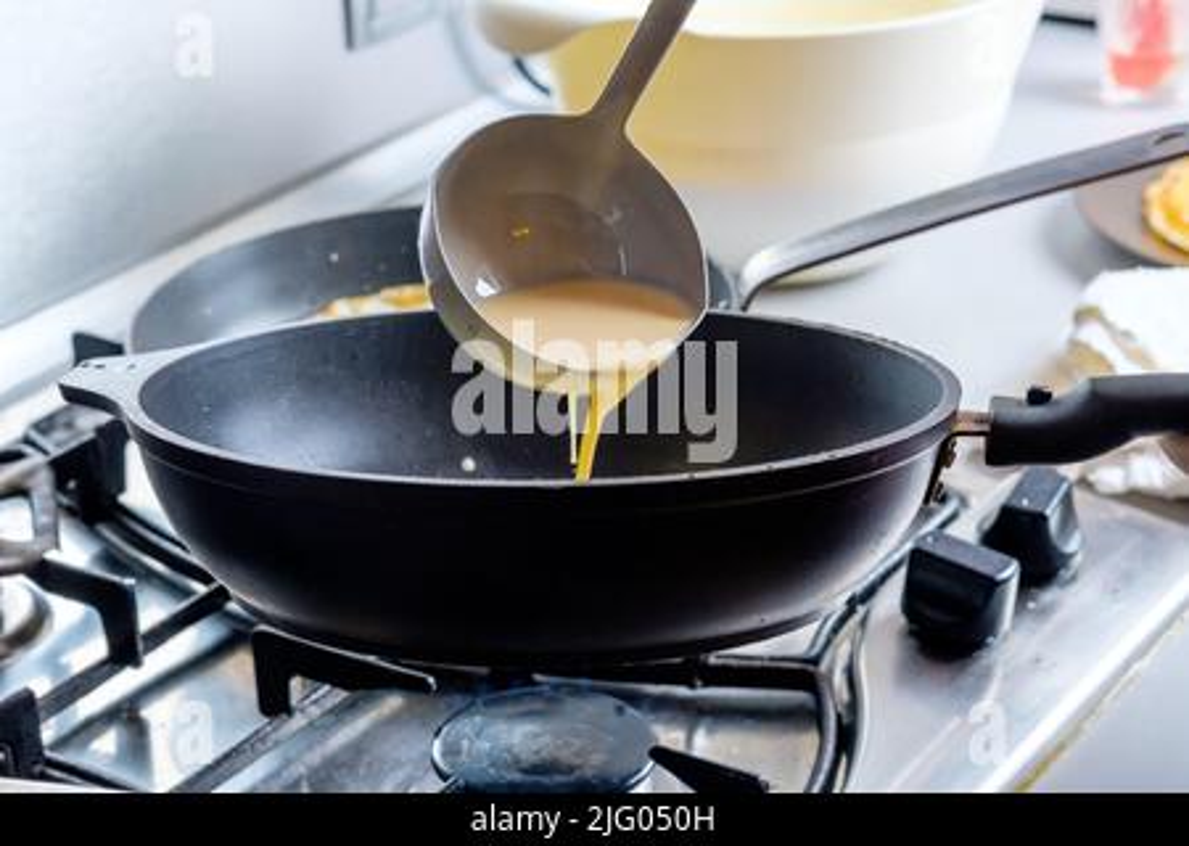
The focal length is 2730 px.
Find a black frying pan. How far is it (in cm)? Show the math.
Location: (291, 278)
Edge pixels: (138, 310), (714, 268)
Size in the image = sqrt((714 - 138)**2 + (310 - 268)**2) = 578 px
True size ~ 24.3 cm
Depth = focal length * true size / size in the image = 2730 * 24.3 / 578 = 114.8 cm
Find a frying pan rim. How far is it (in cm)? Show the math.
Location: (804, 463)
Edge pixels: (138, 440), (947, 424)
Size in the image = sqrt((947 - 138)**2 + (440 - 424)**2) = 809 px
True size ~ 24.8 cm
Depth = focal length * true size / size in the image = 2730 * 24.8 / 809 = 83.7 cm
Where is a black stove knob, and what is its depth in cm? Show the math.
Location: (957, 593)
Edge pixels: (912, 548), (1002, 635)
Size in the image = sqrt((1002 - 912)**2 + (635 - 548)**2) = 125 px
True size ~ 4.3 cm
Depth = focal length * true size / size in the image = 2730 * 4.3 / 125 = 93.9 cm
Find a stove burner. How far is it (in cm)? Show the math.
Location: (545, 744)
Edge pixels: (434, 744), (653, 741)
Size in the image = sqrt((653 - 434)**2 + (744 - 741)**2) = 219 px
True size ~ 7.2 cm
Depth = focal length * true size / size in the image = 2730 * 7.2 / 219 = 89.8 cm
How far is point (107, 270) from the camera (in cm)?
118.4
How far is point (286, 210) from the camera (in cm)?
126.3
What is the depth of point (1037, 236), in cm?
126.5
